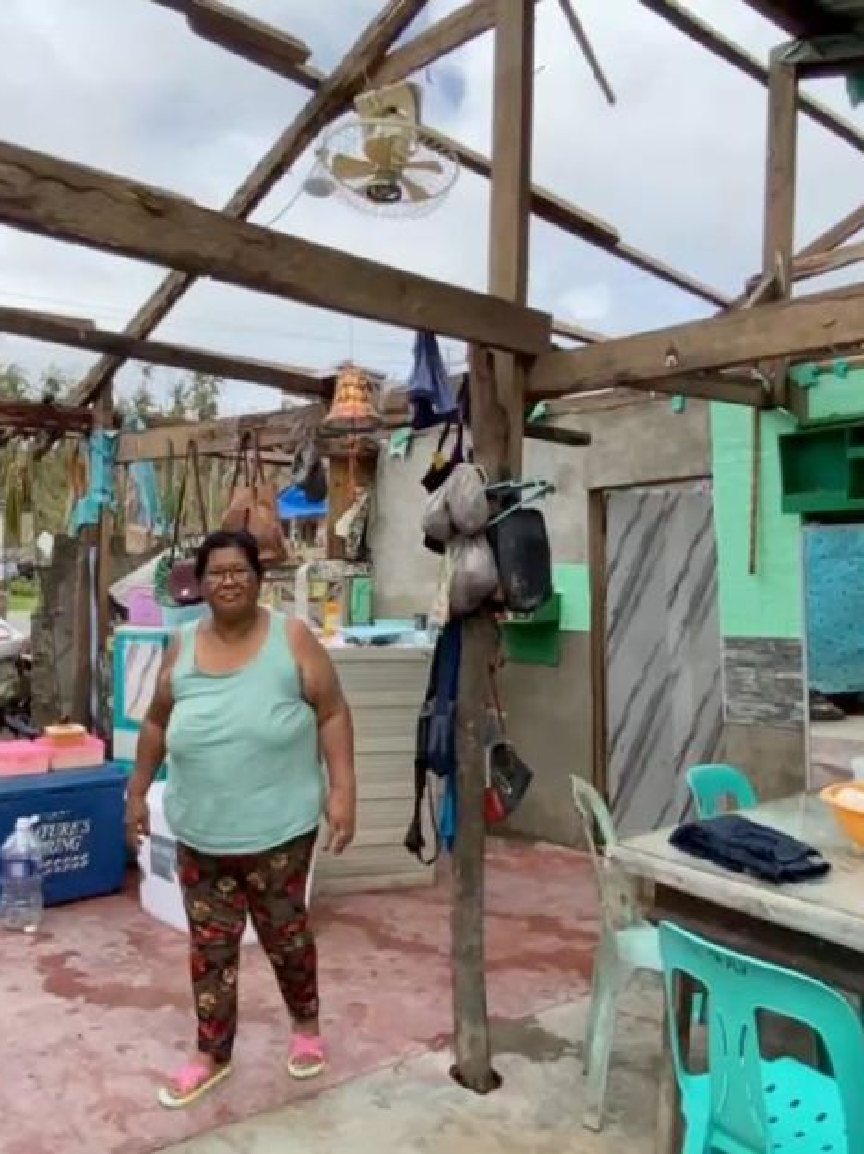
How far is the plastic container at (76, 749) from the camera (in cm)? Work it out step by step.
Opposite edges: (47, 754), (106, 748)
Physical size ≈ 28.3 cm
Size in the image = √((106 - 47)² + (754 - 748)²) = 59 px
Focal length ≈ 1010 px
Distance = focal length · physical size / size in the image = 1010 · 28.3 / 59 = 484.5 cm
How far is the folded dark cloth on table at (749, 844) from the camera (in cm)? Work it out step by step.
Opposite edges: (684, 823), (822, 877)
Physical size ≈ 35.1 cm
Size in the image = √((822 - 684)² + (877 - 823)²) = 148 px
Distance = focal length · physical size / size in the image = 1010 · 35.1 / 148 = 239.5 cm
